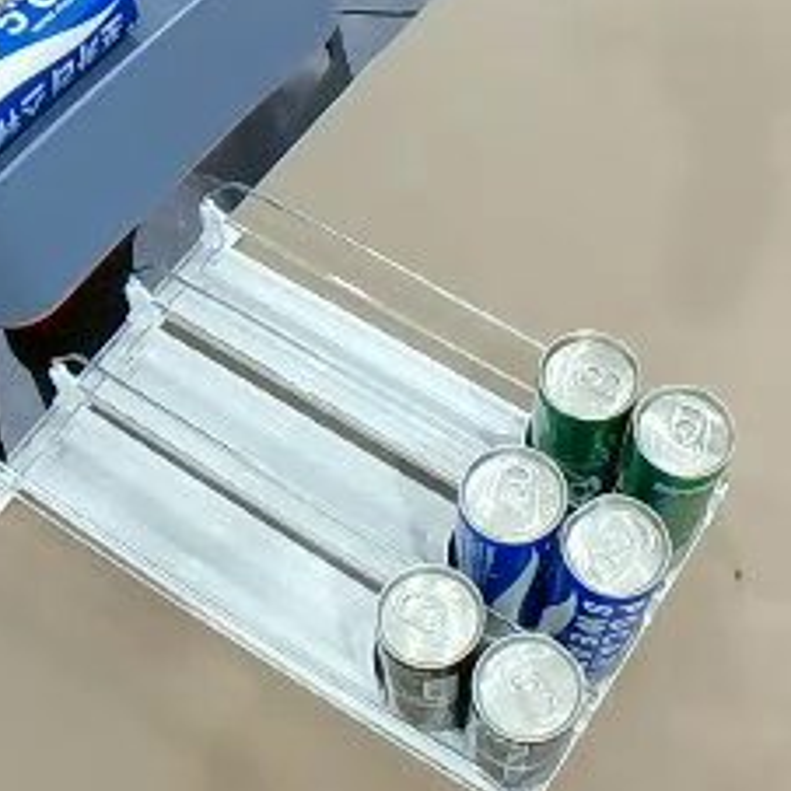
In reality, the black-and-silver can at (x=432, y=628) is 47 millimetres wide.
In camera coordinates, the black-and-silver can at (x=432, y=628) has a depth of 581 millimetres.
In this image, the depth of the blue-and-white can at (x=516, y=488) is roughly 594 millimetres.
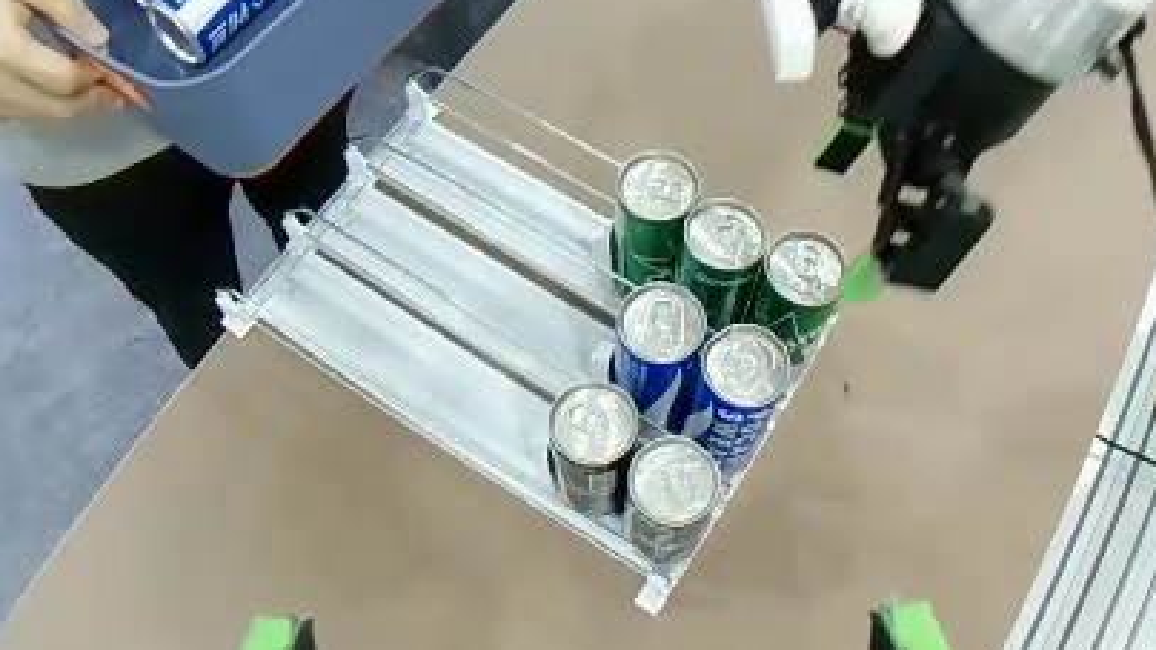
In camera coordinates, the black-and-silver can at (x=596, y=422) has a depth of 583 millimetres.
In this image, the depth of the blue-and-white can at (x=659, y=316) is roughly 593 millimetres.
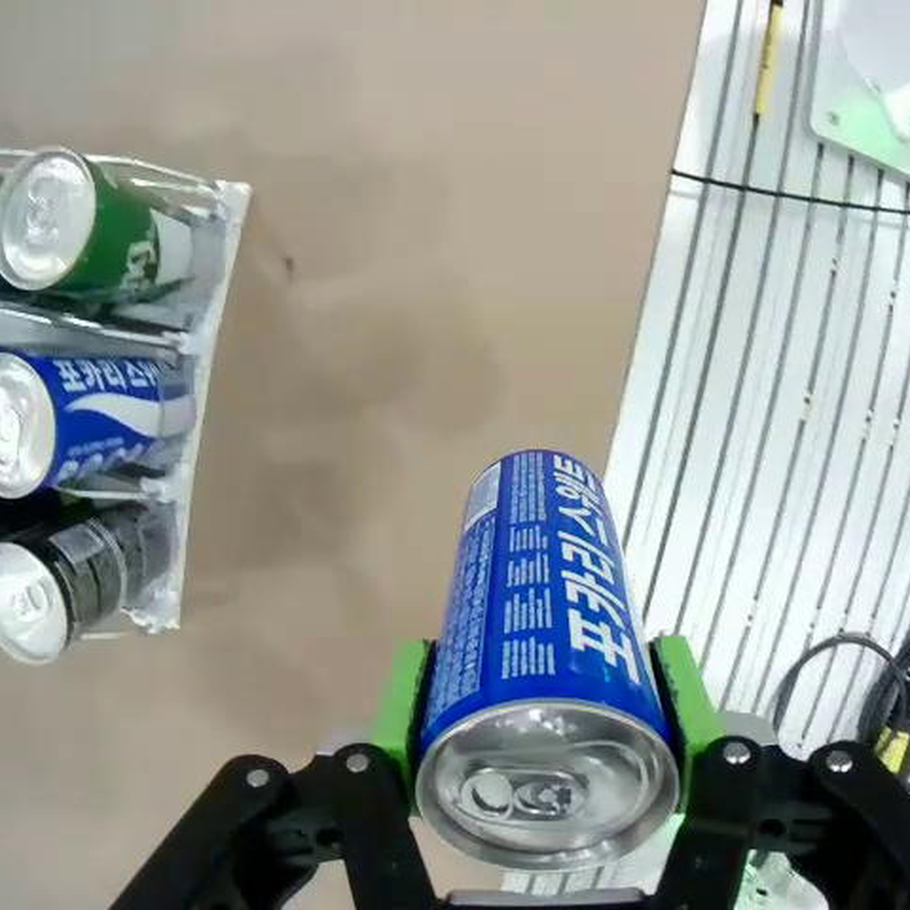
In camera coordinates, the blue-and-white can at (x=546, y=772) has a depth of 111 millimetres.
